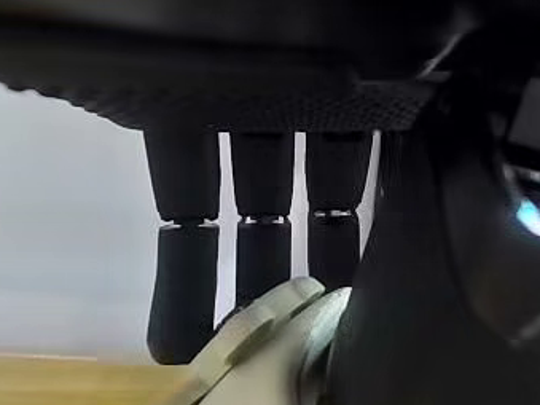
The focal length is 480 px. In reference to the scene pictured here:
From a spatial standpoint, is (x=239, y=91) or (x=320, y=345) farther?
(x=320, y=345)

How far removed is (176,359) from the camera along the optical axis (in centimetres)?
14.0

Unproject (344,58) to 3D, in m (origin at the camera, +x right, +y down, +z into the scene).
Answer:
(0.010, -0.018, 0.059)

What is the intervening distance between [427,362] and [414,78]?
39mm

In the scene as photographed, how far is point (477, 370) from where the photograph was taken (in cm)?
6.0

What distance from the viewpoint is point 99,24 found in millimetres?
58

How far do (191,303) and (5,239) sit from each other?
11.44 inches

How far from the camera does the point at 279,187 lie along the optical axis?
13.8 cm

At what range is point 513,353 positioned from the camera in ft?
0.187

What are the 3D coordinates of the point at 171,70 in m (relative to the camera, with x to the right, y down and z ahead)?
(-0.012, -0.017, 0.063)

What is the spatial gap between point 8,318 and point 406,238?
38.5 cm

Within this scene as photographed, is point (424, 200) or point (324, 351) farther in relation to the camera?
point (324, 351)

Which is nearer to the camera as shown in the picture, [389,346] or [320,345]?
[389,346]

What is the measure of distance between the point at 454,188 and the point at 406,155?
0.010 m

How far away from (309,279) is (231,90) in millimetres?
66

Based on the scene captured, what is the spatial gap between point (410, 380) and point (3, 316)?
38.1 centimetres

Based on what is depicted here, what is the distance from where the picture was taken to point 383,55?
58 mm

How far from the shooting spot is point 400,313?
2.61 inches

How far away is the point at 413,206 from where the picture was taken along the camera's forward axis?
0.210 ft

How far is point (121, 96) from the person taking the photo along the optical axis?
0.243 ft

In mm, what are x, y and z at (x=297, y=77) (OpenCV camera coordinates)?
(4, -16, 62)
